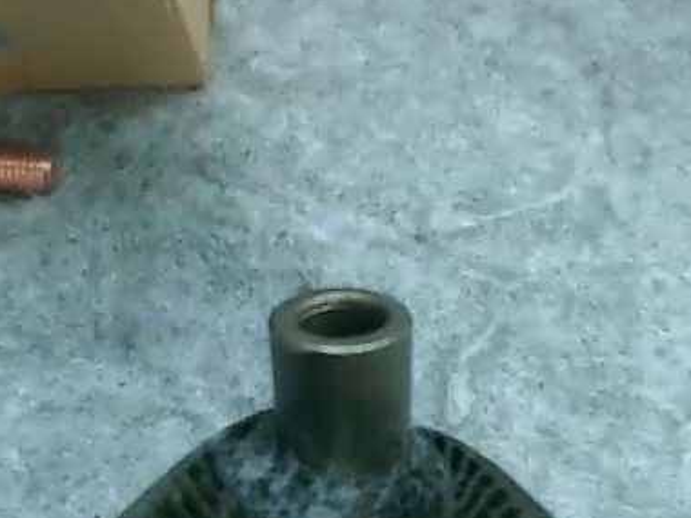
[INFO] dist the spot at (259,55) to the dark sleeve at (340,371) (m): 0.117
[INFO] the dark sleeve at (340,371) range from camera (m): 0.093
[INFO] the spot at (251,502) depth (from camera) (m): 0.102
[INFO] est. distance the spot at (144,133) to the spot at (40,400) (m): 0.062
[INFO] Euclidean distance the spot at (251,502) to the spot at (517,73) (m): 0.123
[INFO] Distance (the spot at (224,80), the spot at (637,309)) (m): 0.105
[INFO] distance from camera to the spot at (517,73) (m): 0.187
